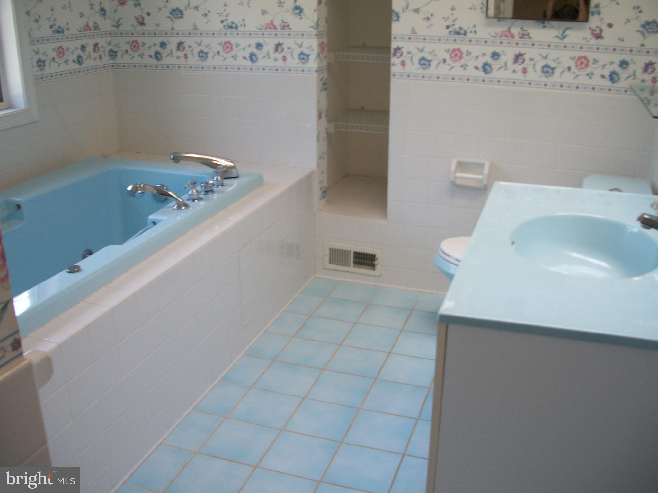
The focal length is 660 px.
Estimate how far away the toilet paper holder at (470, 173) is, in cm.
285.1
